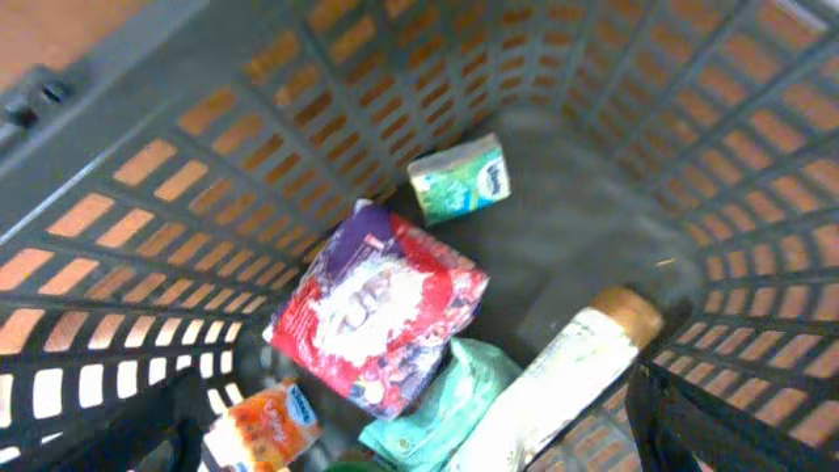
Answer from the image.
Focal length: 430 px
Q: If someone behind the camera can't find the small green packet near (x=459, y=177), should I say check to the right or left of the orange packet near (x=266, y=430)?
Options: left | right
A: right
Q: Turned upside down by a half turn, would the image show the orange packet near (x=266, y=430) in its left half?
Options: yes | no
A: no
